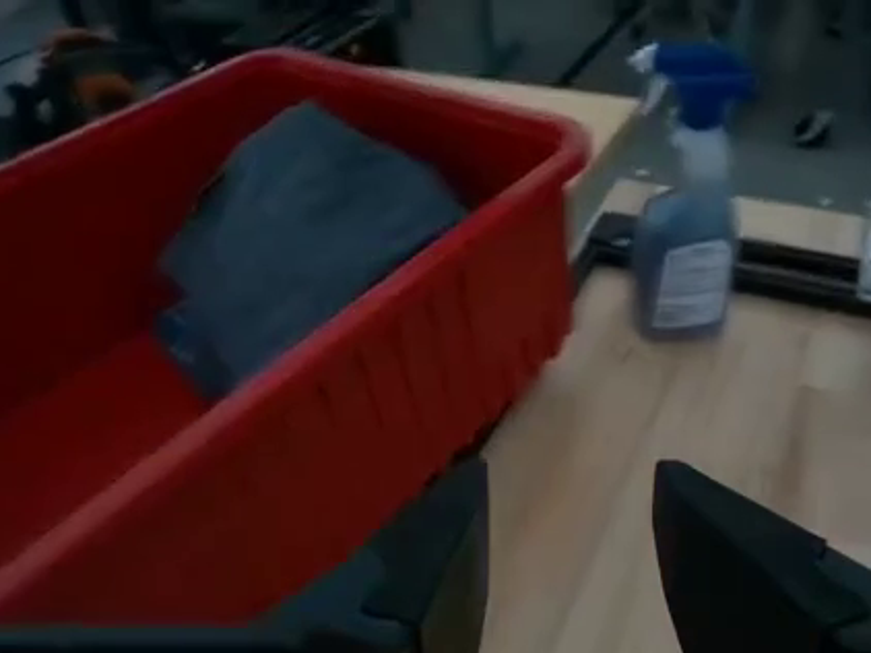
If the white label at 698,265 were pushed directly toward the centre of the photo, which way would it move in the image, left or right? left
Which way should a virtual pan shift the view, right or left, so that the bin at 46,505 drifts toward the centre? left
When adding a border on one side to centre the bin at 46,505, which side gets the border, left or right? left
